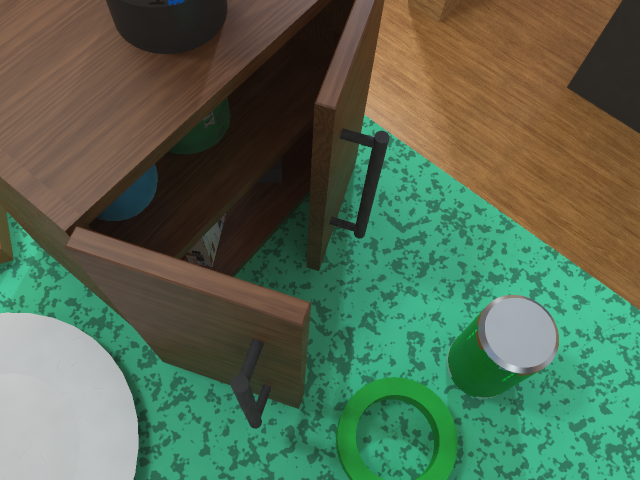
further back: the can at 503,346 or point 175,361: Point 175,361.
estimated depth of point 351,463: 541 mm.
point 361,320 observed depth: 620 mm.
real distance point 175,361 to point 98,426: 90 mm.
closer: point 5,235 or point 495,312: Point 495,312.
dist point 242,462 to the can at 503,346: 258 mm.
